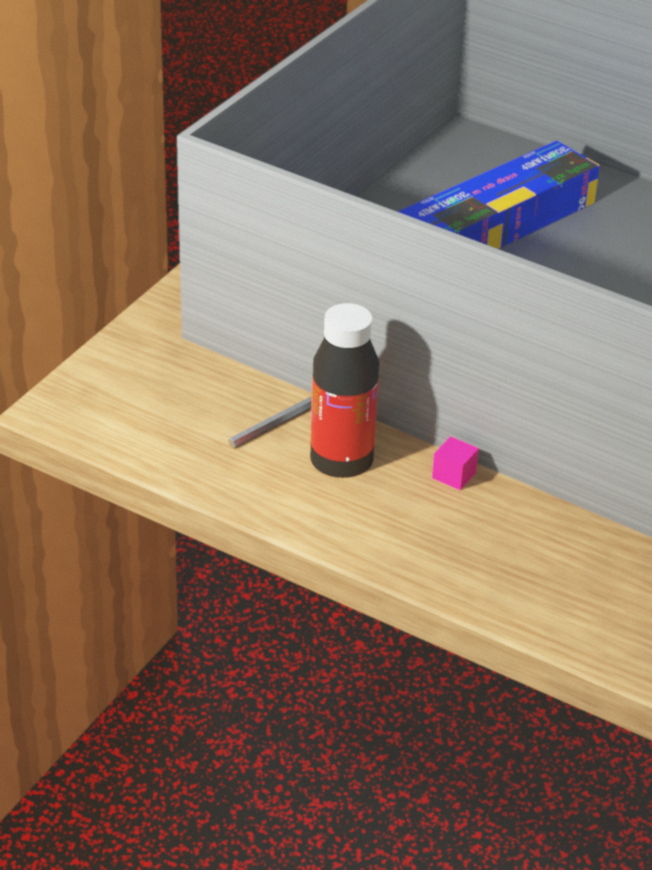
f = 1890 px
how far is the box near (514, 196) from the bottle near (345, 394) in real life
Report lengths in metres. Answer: roughly 0.32 m
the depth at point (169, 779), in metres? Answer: roughly 2.26 m
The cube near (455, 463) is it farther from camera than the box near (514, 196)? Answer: no
